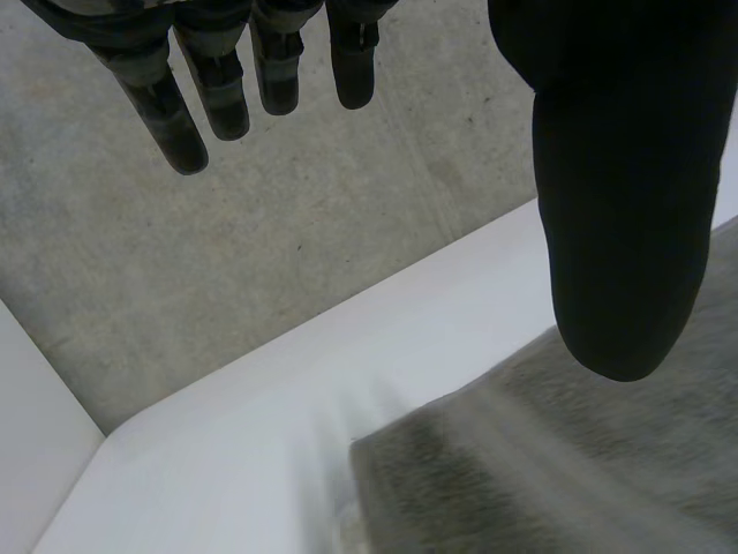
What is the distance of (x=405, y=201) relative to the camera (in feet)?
2.190

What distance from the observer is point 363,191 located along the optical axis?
0.651m

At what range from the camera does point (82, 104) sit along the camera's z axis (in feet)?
1.811

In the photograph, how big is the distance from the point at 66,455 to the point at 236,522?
0.337 meters

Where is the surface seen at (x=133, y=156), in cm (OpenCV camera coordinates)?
(-30.3, -15.9, 57.5)

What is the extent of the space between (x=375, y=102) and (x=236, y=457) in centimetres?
48.5

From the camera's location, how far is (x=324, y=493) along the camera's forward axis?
29.7 cm

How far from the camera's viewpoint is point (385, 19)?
0.616 m

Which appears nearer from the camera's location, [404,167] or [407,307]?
[407,307]

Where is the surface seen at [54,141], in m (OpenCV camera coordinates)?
(-0.389, -0.172, 0.553)

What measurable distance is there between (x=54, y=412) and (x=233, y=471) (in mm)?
321

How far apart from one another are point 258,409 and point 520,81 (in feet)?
1.928

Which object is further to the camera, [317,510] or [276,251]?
[276,251]

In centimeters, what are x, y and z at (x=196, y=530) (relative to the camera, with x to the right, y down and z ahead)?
(-12.5, 18.0, 32.4)

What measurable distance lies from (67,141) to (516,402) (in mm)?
594

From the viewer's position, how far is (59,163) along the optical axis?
1.831ft

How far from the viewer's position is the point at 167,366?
63.3 cm

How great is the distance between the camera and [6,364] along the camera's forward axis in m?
0.514

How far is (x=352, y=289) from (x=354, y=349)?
19.2 centimetres

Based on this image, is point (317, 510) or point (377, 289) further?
point (377, 289)

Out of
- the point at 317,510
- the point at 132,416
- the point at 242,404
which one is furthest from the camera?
the point at 132,416

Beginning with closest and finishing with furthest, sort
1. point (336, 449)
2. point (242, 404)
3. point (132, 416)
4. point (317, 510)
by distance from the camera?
point (317, 510)
point (336, 449)
point (242, 404)
point (132, 416)

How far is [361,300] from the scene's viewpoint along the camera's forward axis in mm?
637
